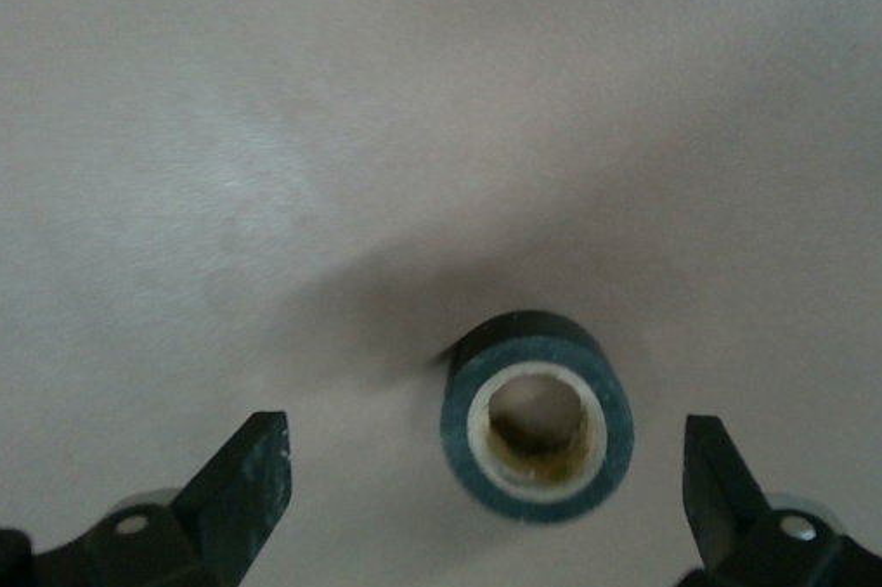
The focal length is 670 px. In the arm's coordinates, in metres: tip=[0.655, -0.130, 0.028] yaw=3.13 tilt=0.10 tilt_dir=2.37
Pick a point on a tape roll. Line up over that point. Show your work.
Tape roll: pixel (539, 418)
Spot straight below the gripper: (486, 434)
Offset right in the image ≈ 0.015 m
Offset up in the image ≈ -0.004 m
Image right, in the arm's axes = (cos(yaw), sin(yaw)) = (cos(3.13), sin(3.13)) = (-1.000, 0.012)
Image up, in the arm's axes = (-sin(yaw), cos(yaw)) = (-0.012, -1.000)
Move = offset right × image right + offset up × image up = 0.015 × (-1.000, 0.012) + (-0.004) × (-0.012, -1.000) = (-0.015, 0.004) m
New position = tip + move = (0.655, -0.130) + (-0.015, 0.004) = (0.640, -0.126) m
Length of the move = √((-0.015)² + 0.004²) = 0.016 m
Lined up before the move (within 0.02 m)? 0.016 < 0.02, so yes
